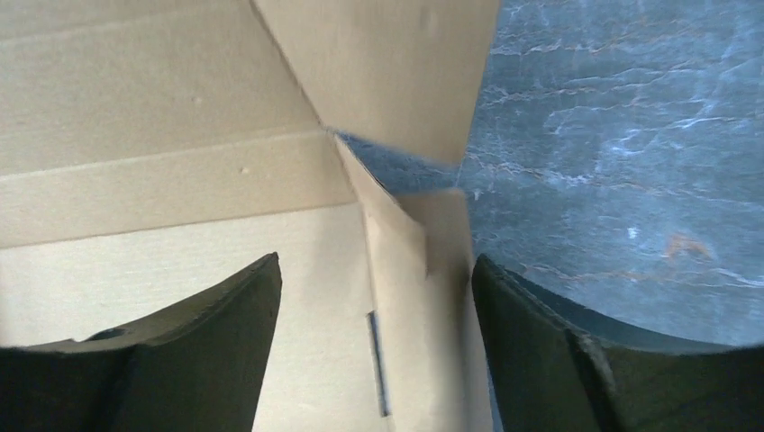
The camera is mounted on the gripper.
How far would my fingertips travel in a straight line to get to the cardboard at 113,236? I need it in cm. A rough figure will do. 18
